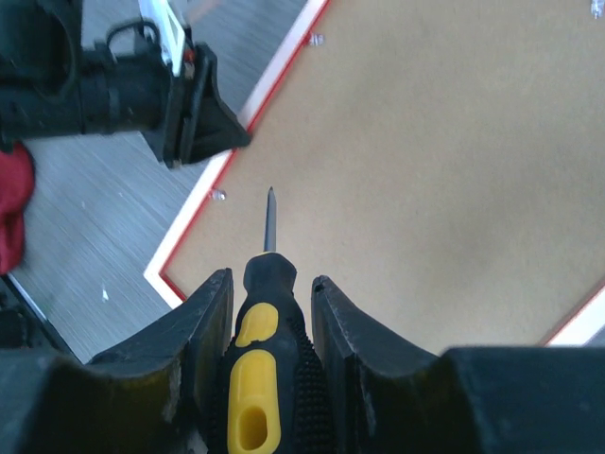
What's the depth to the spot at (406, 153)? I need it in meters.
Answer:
0.342 m.
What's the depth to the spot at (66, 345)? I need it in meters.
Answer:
0.526 m.
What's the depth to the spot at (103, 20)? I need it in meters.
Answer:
0.509 m.
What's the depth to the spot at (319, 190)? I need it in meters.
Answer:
0.372 m.
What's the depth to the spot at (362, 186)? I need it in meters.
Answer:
0.356 m.
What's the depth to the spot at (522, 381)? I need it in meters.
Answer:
0.033 m.
